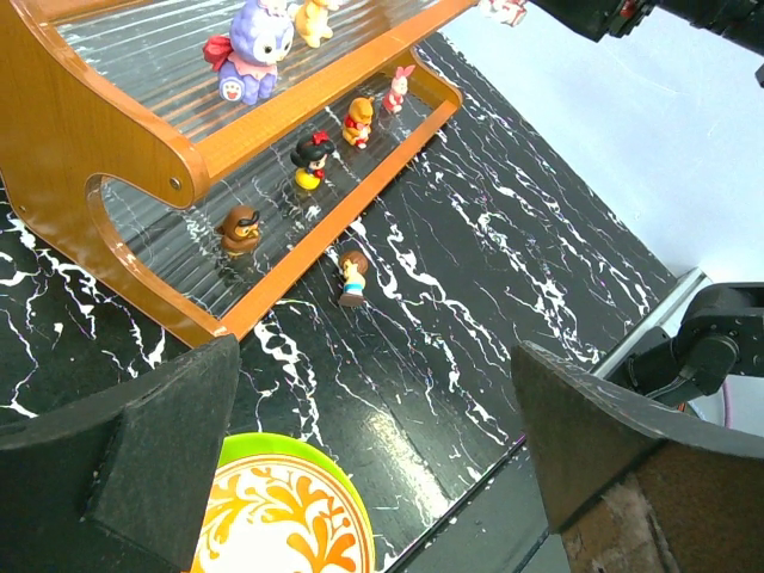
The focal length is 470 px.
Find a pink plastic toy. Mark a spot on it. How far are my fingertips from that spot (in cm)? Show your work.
Where the fingertips would meet: pixel (377, 351), depth ≈ 14.9 cm
Pink plastic toy: pixel (399, 88), depth ≈ 54.5 cm
Ahead = object depth - fingertip depth = 54.5 - 14.9 = 39.6 cm
Right of the fingertips ≈ 2.0 cm
Down from the fingertips ≈ -25.7 cm
Total distance = sqrt(ahead^2 + right^2 + down^2) = sqrt(39.6^2 + 2.0^2 + (-25.7)^2) = 47.3 cm
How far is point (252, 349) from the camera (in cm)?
36.0
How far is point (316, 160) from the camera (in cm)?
41.5
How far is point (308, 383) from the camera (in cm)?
36.3
